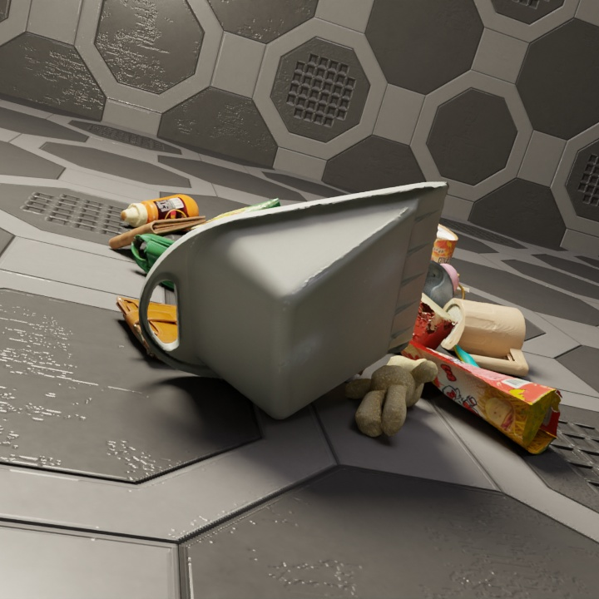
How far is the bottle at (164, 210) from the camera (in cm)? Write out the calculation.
Edges: (120, 217), (196, 203)
Actual size ≈ 13.8 cm
Size in pixels = √((196 − 120)² + (217 − 203)²) = 77 px
Focal length ≈ 760 px
Distance = focal length × actual size / size in pixels = 760 × 13.8 / 77 = 136.2 cm
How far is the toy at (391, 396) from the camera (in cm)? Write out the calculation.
Edges: (350, 381), (431, 381)
Actual size ≈ 8.6 cm
Size in pixels = 431 − 350 = 81 px
Distance = focal length × actual size / size in pixels = 760 × 8.6 / 81 = 80.7 cm
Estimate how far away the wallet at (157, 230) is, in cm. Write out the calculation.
Edges: (108, 243), (203, 216)
Actual size ≈ 14.9 cm
Size in pixels = √((203 − 108)² + (243 − 216)²) = 99 px
Distance = focal length × actual size / size in pixels = 760 × 14.9 / 99 = 114.4 cm
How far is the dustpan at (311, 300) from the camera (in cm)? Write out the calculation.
Edges: (139, 327), (427, 273)
Actual size ≈ 28.1 cm
Size in pixels = √((427 − 139)² + (327 − 273)²) = 293 px
Distance = focal length × actual size / size in pixels = 760 × 28.1 / 293 = 72.9 cm
